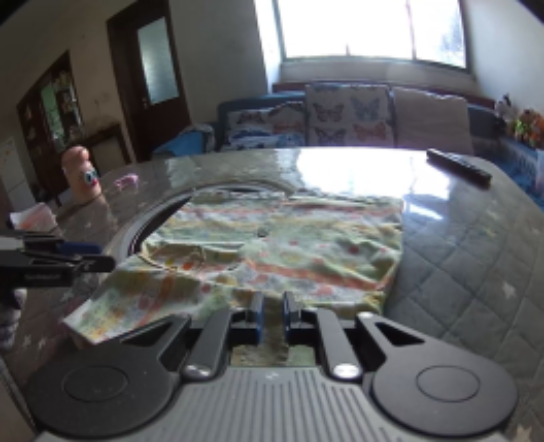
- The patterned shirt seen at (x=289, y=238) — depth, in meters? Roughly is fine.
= 0.30
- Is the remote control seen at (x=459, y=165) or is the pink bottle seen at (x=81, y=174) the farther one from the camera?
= pink bottle
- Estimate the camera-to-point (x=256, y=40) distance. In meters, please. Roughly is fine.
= 1.58
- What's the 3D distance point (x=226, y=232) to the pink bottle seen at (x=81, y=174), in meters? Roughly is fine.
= 0.49
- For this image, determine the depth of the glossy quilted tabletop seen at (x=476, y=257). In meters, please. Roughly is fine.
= 0.22
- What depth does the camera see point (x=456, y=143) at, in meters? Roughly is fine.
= 1.32
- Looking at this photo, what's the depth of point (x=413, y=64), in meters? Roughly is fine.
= 1.77
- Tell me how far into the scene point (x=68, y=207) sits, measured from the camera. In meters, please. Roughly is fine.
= 0.55
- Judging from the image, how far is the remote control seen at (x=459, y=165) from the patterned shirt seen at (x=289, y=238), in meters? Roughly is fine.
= 0.41
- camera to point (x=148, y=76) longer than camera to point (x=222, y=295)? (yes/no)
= yes
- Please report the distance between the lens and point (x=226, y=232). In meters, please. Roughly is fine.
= 0.33
